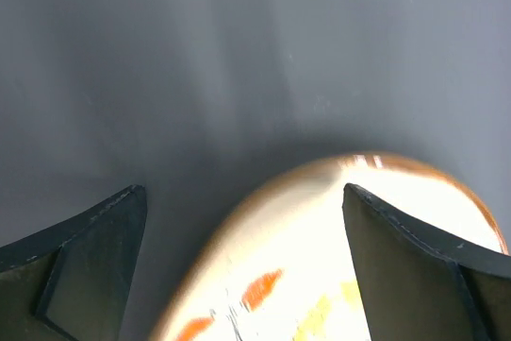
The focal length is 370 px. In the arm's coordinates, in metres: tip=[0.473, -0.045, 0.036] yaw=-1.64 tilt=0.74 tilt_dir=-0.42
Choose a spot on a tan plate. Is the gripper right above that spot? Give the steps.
Tan plate: at (268, 301)
Spot straight below the gripper: (234, 185)
Gap right in the picture: about 0.014 m
Gap up in the picture: about -0.056 m
Picture right, in the arm's axes = (cos(yaw), sin(yaw)) = (cos(-1.64), sin(-1.64)) = (-0.069, -0.998)
Picture up, in the arm's axes = (-sin(yaw), cos(yaw)) = (0.998, -0.069)
Move = gap right * picture right + gap up * picture up = 0.014 * (-0.069, -0.998) + (-0.056) * (0.998, -0.069) = (-0.057, -0.010) m
Goal = tip + move = (0.473, -0.045) + (-0.057, -0.010) = (0.416, -0.055) m
Length of the move = sqrt((-0.057)^2 + (-0.010)^2) = 0.058 m
Lined up (within 0.02 m)? 0.058 >= 0.02, so no
